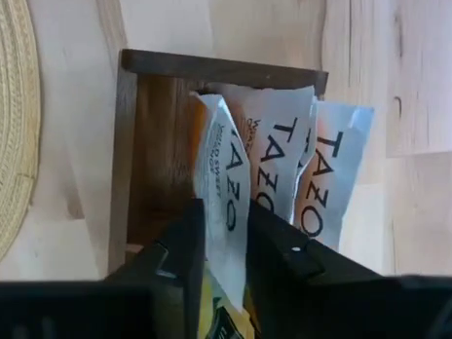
Measured from the fingertips, the upright white-and-orange sachet near 222,207 is 0.2 inches away.
